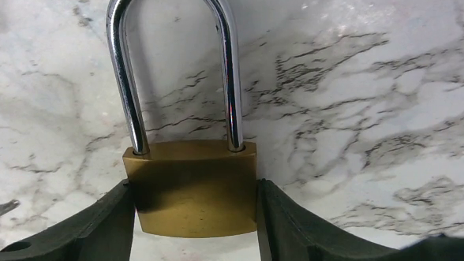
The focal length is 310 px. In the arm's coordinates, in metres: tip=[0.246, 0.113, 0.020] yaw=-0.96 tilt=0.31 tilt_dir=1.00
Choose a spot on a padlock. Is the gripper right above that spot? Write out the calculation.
Padlock: at (192, 187)
Spot straight below the gripper: (201, 187)
Offset right in the picture ≈ -0.001 m
Offset up in the picture ≈ 0.011 m
Picture right, in the arm's axes = (cos(yaw), sin(yaw)) = (cos(-0.96), sin(-0.96)) = (0.574, -0.819)
Picture up, in the arm's axes = (-sin(yaw), cos(yaw)) = (0.819, 0.574)
Move = offset right × picture right + offset up × picture up = -0.001 × (0.574, -0.819) + 0.011 × (0.819, 0.574) = (0.008, 0.007) m
Goal = tip + move = (0.246, 0.113) + (0.008, 0.007) = (0.254, 0.120) m
Distance to move = √(0.008² + 0.007²) = 0.011 m
Lined up (within 0.02 m)? 0.011 < 0.02, so yes
